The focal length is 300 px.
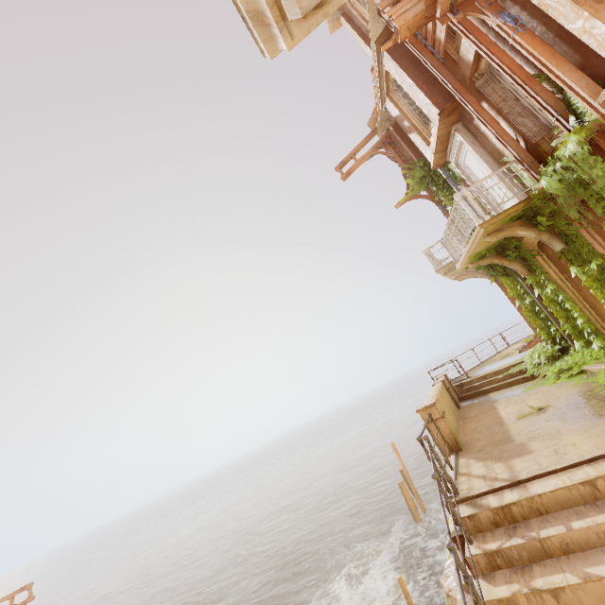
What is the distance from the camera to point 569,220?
732 cm

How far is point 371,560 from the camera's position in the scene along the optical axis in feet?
67.9

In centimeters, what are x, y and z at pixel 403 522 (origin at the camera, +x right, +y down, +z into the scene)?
(827, 1806, 2486)

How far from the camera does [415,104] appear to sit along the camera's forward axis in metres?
11.6

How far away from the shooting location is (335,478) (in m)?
50.8

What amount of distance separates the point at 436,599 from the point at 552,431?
52.4 feet

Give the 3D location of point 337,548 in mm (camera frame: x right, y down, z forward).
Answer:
(3038, 21102, 25922)

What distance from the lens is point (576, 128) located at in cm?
562

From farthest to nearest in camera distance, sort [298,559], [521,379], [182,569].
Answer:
1. [182,569]
2. [298,559]
3. [521,379]

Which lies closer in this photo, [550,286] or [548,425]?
[548,425]

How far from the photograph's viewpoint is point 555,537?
3.72 m

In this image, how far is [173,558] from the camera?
51.8 metres

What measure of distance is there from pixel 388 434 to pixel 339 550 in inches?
1752

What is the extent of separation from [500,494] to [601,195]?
5.99 metres

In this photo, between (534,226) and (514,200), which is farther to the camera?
(514,200)

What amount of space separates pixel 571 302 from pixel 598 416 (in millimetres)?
4684

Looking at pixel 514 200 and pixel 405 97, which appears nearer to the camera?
pixel 514 200

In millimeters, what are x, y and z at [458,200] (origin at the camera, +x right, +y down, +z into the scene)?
(4283, -2782, 8281)

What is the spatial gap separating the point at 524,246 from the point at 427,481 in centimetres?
2934

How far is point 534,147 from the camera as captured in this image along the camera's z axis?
7602 millimetres

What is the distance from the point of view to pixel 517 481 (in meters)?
4.68

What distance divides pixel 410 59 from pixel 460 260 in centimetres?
689

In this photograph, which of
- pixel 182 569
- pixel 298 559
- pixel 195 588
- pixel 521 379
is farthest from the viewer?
pixel 182 569
